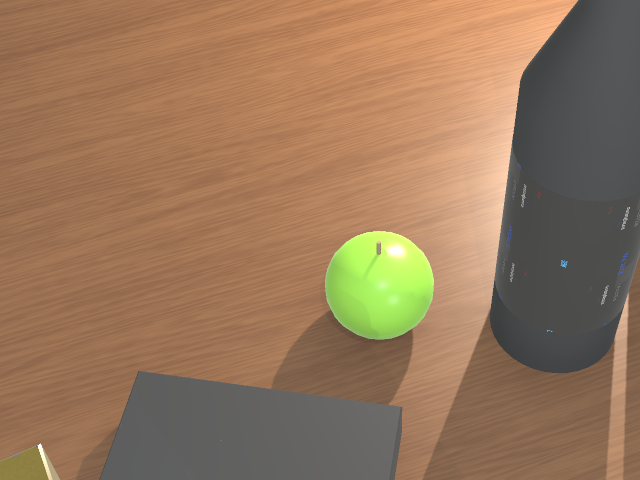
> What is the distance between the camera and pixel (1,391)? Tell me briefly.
Seen from the camera, pixel (1,391) lies at a depth of 60 centimetres.
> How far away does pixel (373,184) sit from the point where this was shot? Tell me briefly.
In this image, the depth of pixel (373,184) is roughly 70 centimetres.
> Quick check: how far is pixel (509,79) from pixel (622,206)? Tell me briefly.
The distance separating pixel (509,79) and pixel (622,206) is roughly 30 centimetres.
